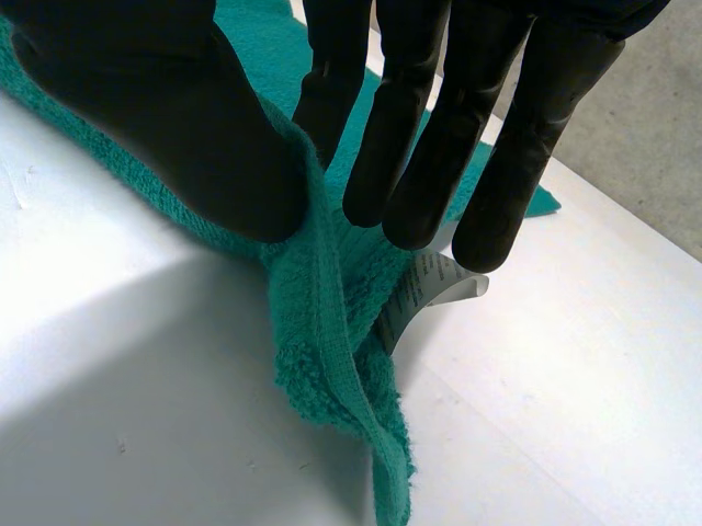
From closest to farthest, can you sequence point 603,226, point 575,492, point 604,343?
1. point 575,492
2. point 604,343
3. point 603,226

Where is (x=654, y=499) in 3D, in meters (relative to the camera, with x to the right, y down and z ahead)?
(0.155, 0.121, 0.216)

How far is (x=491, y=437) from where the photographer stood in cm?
20.0

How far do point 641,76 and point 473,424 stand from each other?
1.793 feet

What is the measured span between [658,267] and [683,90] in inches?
9.10

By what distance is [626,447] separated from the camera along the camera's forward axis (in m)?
0.231

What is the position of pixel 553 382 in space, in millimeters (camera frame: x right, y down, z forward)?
(117, 70, 243)

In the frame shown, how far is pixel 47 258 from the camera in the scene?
0.172 metres

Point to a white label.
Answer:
(429, 287)

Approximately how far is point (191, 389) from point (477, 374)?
140 millimetres

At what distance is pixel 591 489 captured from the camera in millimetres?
204

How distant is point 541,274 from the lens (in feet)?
1.081

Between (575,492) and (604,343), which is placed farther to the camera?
(604,343)

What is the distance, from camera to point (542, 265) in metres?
0.341

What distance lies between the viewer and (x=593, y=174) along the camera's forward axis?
59.6cm

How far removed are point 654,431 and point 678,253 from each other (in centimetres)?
39.7

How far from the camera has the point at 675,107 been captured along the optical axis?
0.528 meters

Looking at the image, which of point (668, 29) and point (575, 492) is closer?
point (575, 492)
